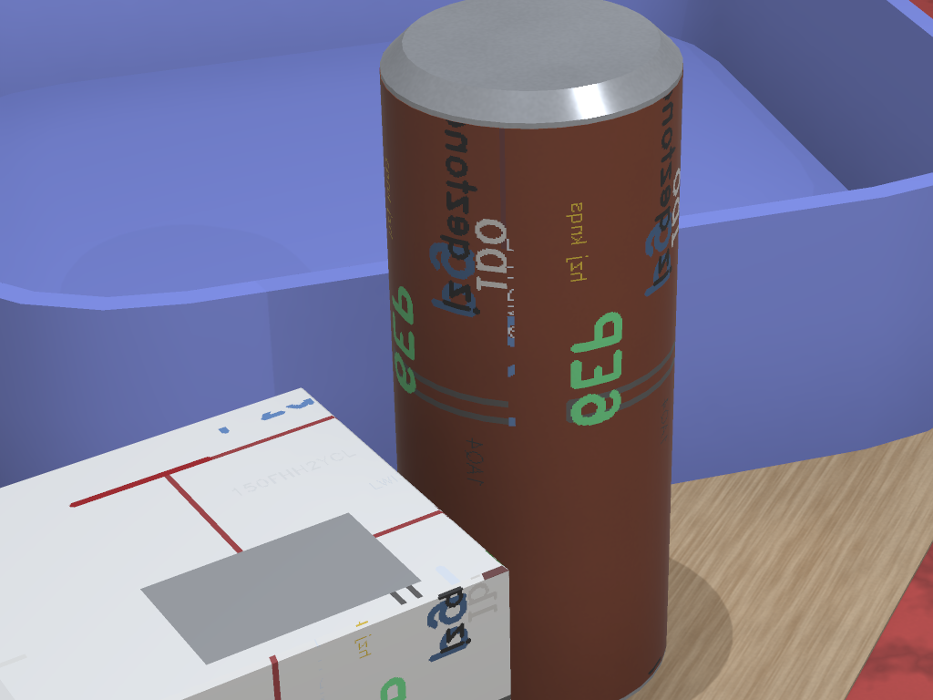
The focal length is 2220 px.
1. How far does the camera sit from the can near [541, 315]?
38.4 centimetres from the camera.
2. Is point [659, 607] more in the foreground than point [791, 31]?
Yes.
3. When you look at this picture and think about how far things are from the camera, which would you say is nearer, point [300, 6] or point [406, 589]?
Point [406, 589] is nearer.
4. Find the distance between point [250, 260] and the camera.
Maybe 60.0 centimetres.
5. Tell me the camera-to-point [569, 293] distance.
38.2 centimetres from the camera.
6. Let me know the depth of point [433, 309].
39.1 centimetres from the camera.
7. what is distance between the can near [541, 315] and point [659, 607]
approx 7.9 centimetres
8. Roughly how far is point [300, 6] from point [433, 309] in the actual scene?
Straight line: 34.5 centimetres.
